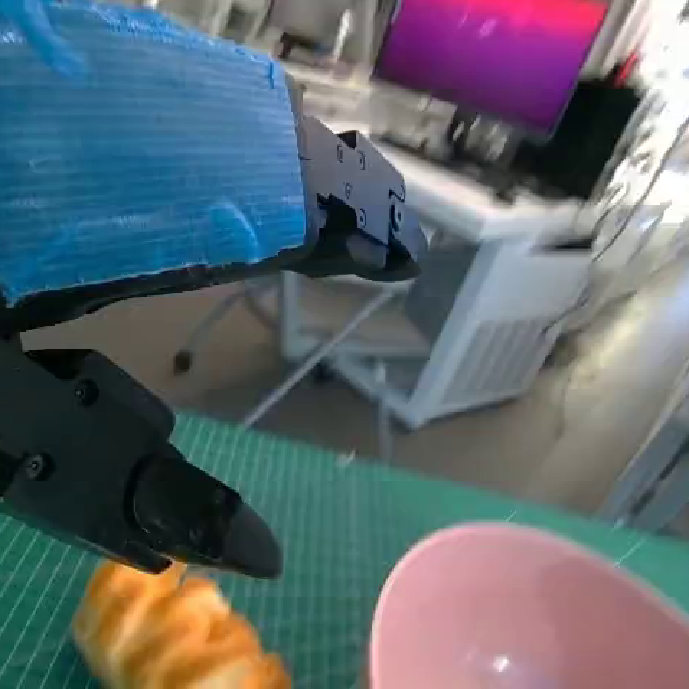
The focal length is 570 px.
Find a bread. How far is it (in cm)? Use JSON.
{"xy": [178, 639], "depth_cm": 25.0}
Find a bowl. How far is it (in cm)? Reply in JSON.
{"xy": [545, 616], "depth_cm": 30.6}
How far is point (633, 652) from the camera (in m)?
0.289
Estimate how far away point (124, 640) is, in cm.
24.8
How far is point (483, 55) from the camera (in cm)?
145.8
